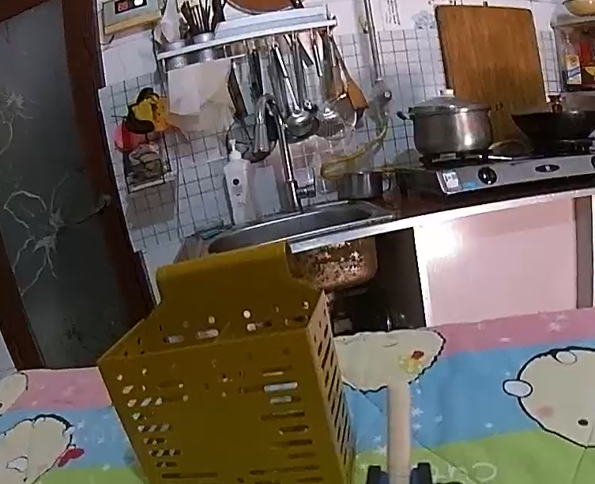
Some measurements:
1. Is it the case that the surface at (547,38) lies farther from the camera than the surface at (144,380)? Return a boolean.
True
2. At what distance from the camera does the surface at (445,238) appear?
4.1 ft
3. depth from camera for the surface at (400,62)
5.4 ft
4. Which of these two is further from the camera: the surface at (561,229), the surface at (224,156)?
The surface at (224,156)
5. Tell me how far into the scene the surface at (257,198) sits, measured from the camera.
5.4 ft
6. How much is the distance from the surface at (257,198) to the surface at (561,229)?
3.2 ft
